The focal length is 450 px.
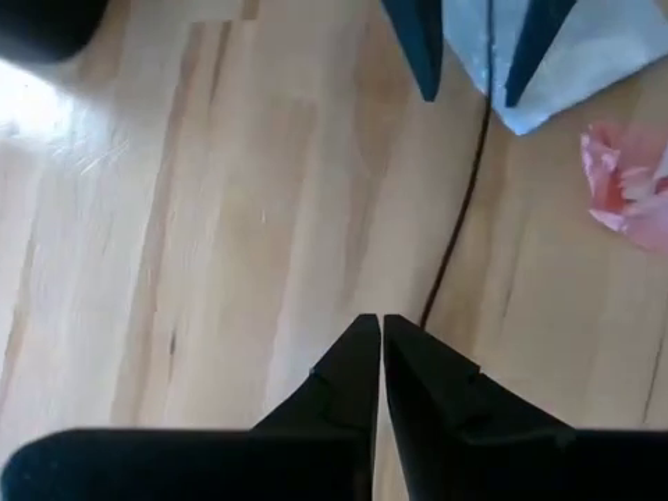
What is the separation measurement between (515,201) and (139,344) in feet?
0.65

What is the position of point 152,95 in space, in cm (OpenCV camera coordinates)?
(-10.1, -8.7, 25.1)

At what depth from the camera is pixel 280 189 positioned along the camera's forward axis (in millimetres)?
220

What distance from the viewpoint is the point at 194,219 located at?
0.23 m

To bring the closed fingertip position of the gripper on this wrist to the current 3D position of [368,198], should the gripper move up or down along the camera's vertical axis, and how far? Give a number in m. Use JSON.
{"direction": "up", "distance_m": 0.044}

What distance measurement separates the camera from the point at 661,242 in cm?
16.6

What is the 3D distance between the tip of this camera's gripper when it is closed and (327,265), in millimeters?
101

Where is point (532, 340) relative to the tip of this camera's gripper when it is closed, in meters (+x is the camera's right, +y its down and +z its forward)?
(0.068, 0.016, 0.068)

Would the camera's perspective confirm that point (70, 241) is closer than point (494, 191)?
No

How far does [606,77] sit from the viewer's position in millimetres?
177

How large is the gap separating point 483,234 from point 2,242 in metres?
0.28

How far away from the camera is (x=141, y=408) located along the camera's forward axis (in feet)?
0.77

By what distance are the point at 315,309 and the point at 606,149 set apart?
5.40 inches

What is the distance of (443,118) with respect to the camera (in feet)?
0.65

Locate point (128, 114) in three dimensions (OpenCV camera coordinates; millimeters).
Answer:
(-116, -77, 255)

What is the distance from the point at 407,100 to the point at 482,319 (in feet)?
0.33

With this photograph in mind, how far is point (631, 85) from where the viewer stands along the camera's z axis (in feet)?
0.57

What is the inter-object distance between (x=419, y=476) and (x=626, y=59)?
0.599ft

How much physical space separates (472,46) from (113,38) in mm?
205

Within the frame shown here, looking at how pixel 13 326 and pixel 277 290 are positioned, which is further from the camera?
pixel 13 326

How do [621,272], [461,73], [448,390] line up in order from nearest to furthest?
[448,390] < [621,272] < [461,73]

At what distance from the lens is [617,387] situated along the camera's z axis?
0.17 metres

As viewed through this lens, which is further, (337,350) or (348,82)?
(348,82)

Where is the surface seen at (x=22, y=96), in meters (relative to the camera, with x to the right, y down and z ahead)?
(-0.198, -0.098, 0.285)

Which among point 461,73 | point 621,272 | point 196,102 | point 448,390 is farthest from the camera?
point 196,102

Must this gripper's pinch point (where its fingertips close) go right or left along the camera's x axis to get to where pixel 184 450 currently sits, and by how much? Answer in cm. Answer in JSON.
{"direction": "left", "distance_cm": 2.2}

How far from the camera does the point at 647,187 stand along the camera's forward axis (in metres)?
0.17
